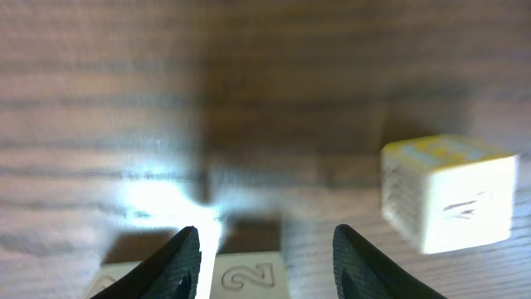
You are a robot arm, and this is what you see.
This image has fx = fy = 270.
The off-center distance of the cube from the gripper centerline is 2 in to the right.
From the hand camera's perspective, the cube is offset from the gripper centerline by 1 in up.
